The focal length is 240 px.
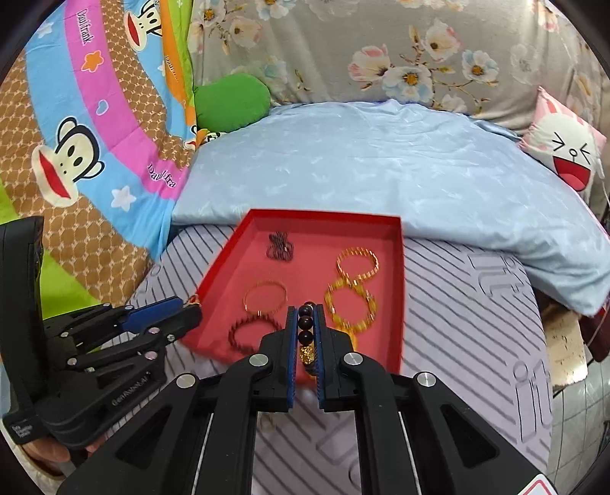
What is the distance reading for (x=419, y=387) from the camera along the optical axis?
6.2cm

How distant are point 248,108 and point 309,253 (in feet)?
2.63

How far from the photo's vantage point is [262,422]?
197 mm

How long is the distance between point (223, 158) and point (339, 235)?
44.3 cm

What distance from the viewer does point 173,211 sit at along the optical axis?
446 millimetres

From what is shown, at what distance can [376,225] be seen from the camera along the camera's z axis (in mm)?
338

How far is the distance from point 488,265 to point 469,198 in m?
0.14

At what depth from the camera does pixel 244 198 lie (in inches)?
16.71

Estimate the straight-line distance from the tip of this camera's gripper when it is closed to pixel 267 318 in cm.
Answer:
16.7

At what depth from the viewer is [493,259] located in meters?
0.30

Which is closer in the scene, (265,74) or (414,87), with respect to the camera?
(414,87)

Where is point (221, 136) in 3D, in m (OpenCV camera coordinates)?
(-0.327, -0.463, 0.791)

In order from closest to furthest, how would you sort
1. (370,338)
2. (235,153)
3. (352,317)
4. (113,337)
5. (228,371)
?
(228,371) → (113,337) → (370,338) → (352,317) → (235,153)

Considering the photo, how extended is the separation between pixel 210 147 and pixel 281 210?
21.11 inches

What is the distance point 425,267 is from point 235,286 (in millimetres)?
275

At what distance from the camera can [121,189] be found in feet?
1.28

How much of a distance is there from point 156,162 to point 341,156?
1.595 feet

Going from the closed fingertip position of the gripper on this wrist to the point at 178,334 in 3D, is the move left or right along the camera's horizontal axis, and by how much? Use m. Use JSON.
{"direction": "left", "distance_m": 0.089}

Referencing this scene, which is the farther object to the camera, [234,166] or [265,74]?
[265,74]

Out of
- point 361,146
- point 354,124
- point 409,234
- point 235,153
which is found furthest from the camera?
point 354,124

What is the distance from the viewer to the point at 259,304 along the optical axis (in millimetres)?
304

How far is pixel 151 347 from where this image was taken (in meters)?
0.11

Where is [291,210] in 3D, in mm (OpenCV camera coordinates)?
(-22, -71, 361)

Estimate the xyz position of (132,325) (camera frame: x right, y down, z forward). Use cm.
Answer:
(-12.8, 5.1, 13.5)

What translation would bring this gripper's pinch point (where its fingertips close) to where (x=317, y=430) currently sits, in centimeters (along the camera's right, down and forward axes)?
(1.0, 13.5, 5.8)

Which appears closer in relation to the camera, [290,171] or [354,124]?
[290,171]

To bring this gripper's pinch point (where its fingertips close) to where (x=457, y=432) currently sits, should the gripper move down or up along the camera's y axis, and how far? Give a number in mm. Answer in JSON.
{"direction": "down", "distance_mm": 18}
